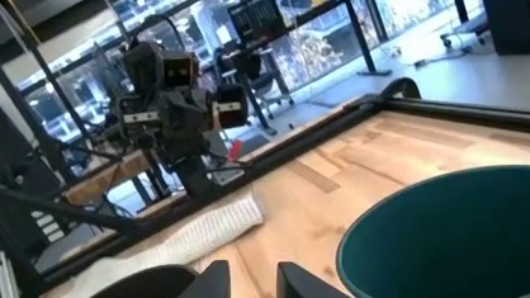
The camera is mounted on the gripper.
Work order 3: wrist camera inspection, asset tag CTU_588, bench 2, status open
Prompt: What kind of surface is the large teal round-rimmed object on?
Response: It is on a light wooden tabletop.

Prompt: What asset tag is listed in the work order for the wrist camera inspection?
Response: CTU_588

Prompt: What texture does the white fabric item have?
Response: Ribbed or knitted

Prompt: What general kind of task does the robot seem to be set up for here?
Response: Handling objects on a tabletop

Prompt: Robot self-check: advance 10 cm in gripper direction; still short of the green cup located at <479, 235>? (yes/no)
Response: No

